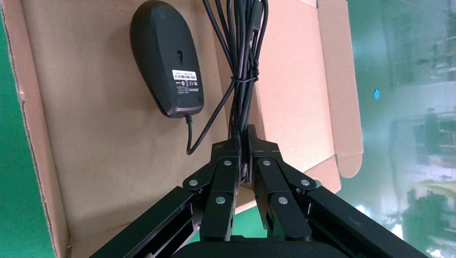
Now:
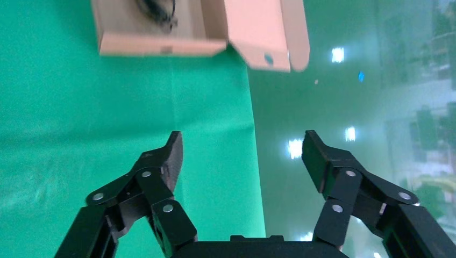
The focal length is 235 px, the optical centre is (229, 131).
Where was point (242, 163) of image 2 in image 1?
out of view
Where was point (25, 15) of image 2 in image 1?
out of view
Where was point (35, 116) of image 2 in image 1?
out of view
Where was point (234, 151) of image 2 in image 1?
out of view
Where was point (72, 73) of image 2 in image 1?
out of view
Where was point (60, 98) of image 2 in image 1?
out of view
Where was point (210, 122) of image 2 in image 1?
out of view
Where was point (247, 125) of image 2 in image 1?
out of view
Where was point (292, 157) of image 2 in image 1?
out of view
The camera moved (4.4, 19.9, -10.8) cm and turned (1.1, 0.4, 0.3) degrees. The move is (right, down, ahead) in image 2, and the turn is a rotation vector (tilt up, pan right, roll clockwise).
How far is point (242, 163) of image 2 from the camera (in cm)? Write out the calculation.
In image 1: out of view, so can't triangulate
Depth by eye ≈ 41.0 cm
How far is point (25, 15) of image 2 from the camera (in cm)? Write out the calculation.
In image 1: out of view, so can't triangulate
Depth by eye ≈ 26.3 cm
